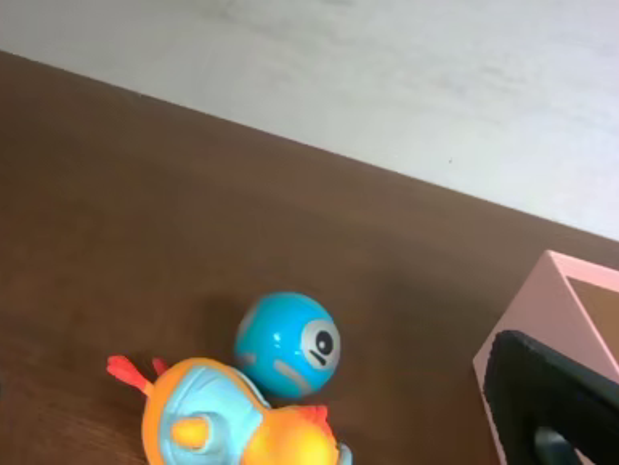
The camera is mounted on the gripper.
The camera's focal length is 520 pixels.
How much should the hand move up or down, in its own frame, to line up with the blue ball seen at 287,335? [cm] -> down 12.2 cm
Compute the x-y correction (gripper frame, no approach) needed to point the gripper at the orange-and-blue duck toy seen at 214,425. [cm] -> left 1.3 cm and down 12.0 cm
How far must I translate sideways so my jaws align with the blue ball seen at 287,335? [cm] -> right 2.2 cm
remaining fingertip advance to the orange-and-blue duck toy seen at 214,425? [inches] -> 3.2 in
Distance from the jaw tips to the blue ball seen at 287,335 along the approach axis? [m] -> 0.137 m
